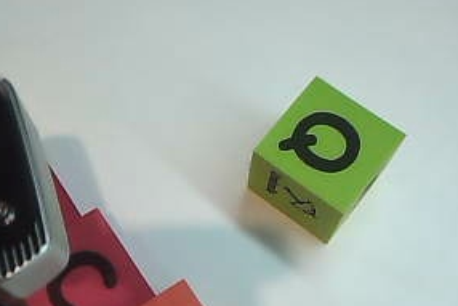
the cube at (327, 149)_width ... 5.2 centimetres
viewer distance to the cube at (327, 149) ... 34.0 centimetres
